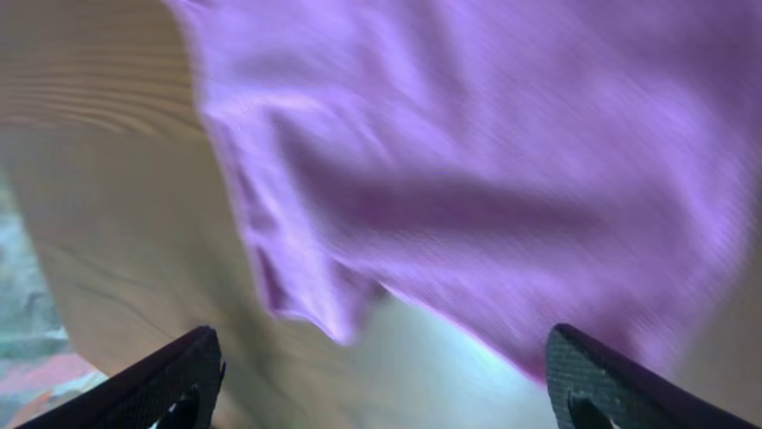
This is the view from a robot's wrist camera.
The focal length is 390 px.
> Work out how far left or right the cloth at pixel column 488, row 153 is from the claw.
Right: 2.0 inches.
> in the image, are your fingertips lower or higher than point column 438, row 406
Higher.
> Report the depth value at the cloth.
About 7.1 inches.
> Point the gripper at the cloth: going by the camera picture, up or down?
Up.
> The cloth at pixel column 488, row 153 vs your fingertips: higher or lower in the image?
Higher.
